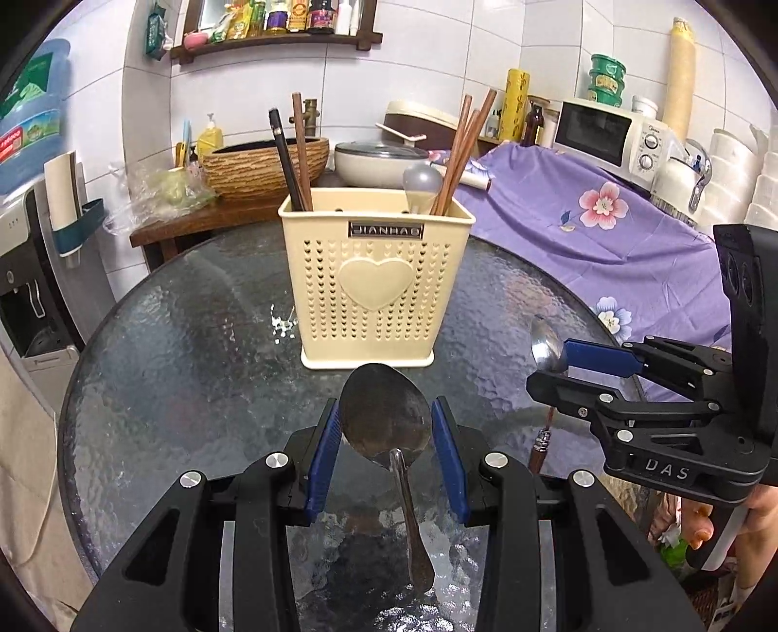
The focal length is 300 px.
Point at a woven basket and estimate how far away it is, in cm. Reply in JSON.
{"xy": [241, 172], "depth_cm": 60.4}
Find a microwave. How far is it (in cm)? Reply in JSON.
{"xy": [611, 143], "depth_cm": 61.8}
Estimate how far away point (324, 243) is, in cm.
19.9
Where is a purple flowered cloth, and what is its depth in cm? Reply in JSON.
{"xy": [627, 264], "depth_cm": 56.4}
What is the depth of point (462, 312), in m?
0.379
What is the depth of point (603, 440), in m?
0.095
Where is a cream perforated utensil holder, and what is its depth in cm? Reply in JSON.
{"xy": [371, 268], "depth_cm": 21.6}
